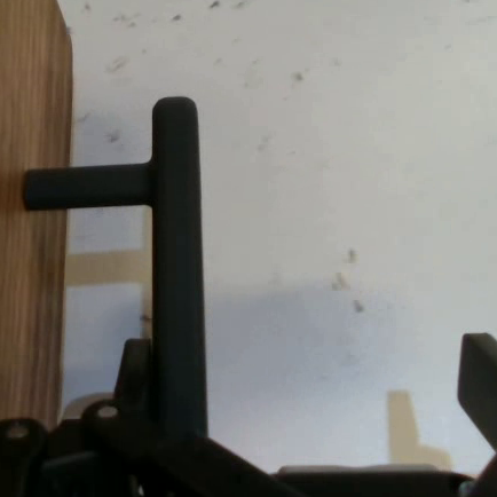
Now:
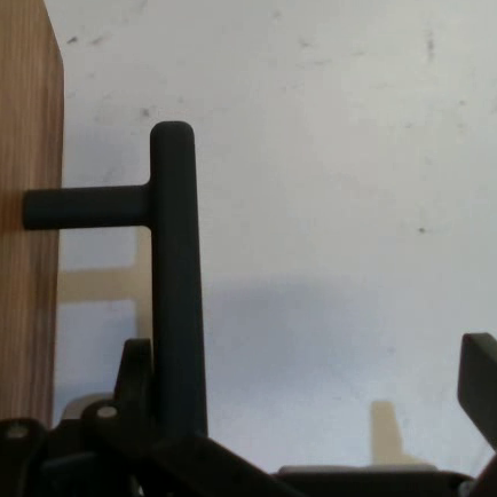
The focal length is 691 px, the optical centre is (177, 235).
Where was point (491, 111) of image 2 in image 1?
out of view
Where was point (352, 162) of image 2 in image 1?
out of view
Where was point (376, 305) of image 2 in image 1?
out of view
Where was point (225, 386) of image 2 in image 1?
[408, 357]
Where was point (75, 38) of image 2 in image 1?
[217, 2]
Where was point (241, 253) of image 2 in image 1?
[413, 219]
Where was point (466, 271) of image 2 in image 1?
out of view
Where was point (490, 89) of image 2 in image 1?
out of view
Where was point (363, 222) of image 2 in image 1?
out of view
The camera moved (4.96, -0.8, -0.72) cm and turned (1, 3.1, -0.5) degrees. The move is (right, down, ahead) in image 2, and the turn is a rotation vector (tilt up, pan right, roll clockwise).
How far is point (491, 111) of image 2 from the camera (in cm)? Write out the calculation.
In image 1: out of view, so can't triangulate
Depth ≈ 29.3 cm
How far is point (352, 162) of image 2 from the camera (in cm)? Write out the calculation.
In image 1: out of view, so can't triangulate
Depth ≈ 28.9 cm
